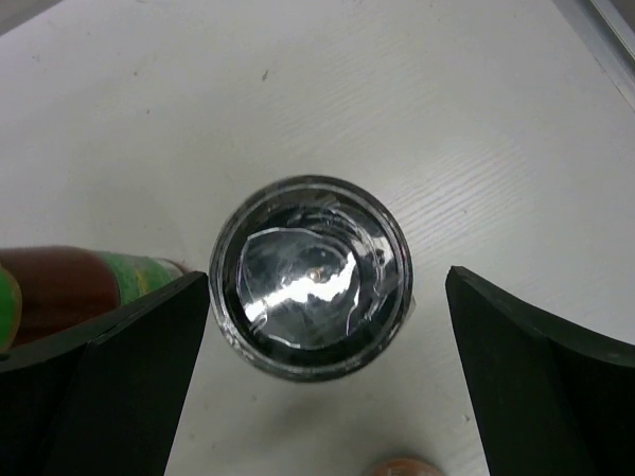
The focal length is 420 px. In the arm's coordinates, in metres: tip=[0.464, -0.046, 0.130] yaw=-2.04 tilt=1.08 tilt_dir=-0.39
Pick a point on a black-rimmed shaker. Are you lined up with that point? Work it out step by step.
Black-rimmed shaker: at (310, 275)
Going straight down, the gripper lands at: (327, 279)
Offset right in the picture ≈ 0.000 m
Offset up in the picture ≈ -0.001 m
Picture right, in the arm's axes = (cos(yaw), sin(yaw)) = (cos(-2.04), sin(-2.04)) = (-0.452, -0.892)
Picture up, in the arm's axes = (-sin(yaw), cos(yaw)) = (0.892, -0.452)
Move = offset right × picture right + offset up × picture up = 0.000 × (-0.452, -0.892) + (-0.001) × (0.892, -0.452) = (-0.001, 0.000) m
Goal = tip + move = (0.464, -0.046) + (-0.001, 0.000) = (0.463, -0.046) m
Length of the move = √((-0.001)² + 0.000²) = 0.001 m
Lined up (within 0.02 m)? 0.001 < 0.02, so yes
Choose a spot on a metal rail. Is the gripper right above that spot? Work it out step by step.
Metal rail: at (620, 56)
Going straight down, the gripper lands at: (327, 279)
Offset right in the picture ≈ 0.170 m
Offset up in the picture ≈ 0.145 m
Picture right, in the arm's axes = (cos(yaw), sin(yaw)) = (cos(-2.04), sin(-2.04)) = (-0.452, -0.892)
Picture up, in the arm's axes = (-sin(yaw), cos(yaw)) = (0.892, -0.452)
Move = offset right × picture right + offset up × picture up = 0.170 × (-0.452, -0.892) + 0.145 × (0.892, -0.452) = (0.052, -0.217) m
Goal = tip + move = (0.464, -0.046) + (0.052, -0.217) = (0.516, -0.263) m
Length of the move = √(0.052² + (-0.217)²) = 0.223 m
Lined up (within 0.02 m)? 0.223 ≥ 0.02, so no
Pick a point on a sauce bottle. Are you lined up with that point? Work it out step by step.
Sauce bottle: at (74, 291)
Going straight down, the gripper lands at: (327, 279)
Offset right in the picture ≈ -0.099 m
Offset up in the picture ≈ -0.003 m
Picture right, in the arm's axes = (cos(yaw), sin(yaw)) = (cos(-2.04), sin(-2.04)) = (-0.452, -0.892)
Picture up, in the arm's axes = (-sin(yaw), cos(yaw)) = (0.892, -0.452)
Move = offset right × picture right + offset up × picture up = -0.099 × (-0.452, -0.892) + (-0.003) × (0.892, -0.452) = (0.042, 0.090) m
Goal = tip + move = (0.464, -0.046) + (0.042, 0.090) = (0.506, 0.044) m
Length of the move = √(0.042² + 0.090²) = 0.099 m
Lined up (within 0.02 m)? 0.099 ≥ 0.02, so no
